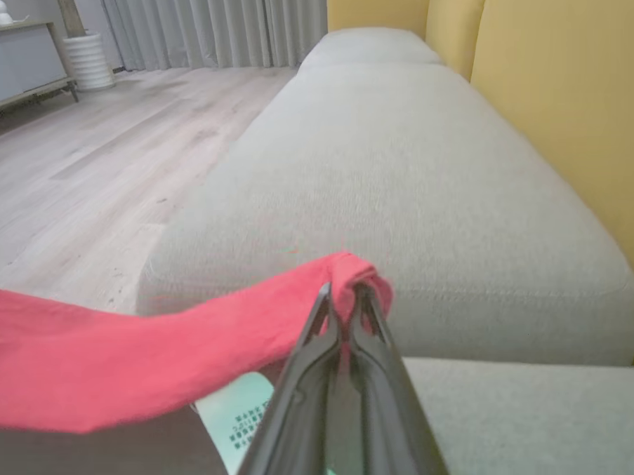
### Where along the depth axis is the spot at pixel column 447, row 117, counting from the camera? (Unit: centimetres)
It's 63.3 cm away.

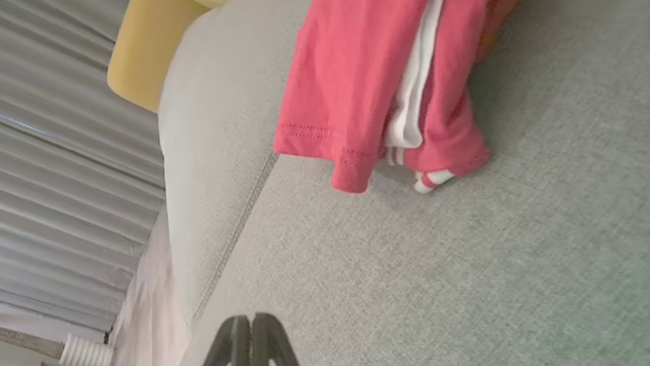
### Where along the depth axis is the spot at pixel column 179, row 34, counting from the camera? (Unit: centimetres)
It's 266.4 cm away.

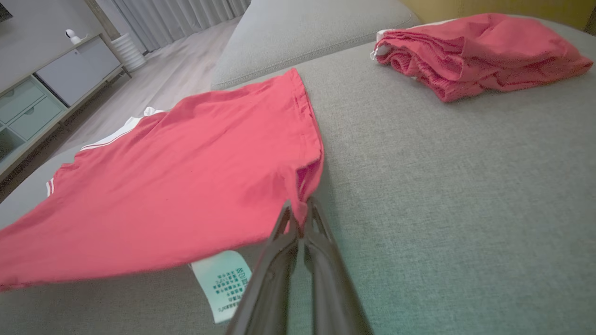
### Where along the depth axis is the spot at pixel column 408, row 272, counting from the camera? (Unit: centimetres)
It's 13.9 cm away.

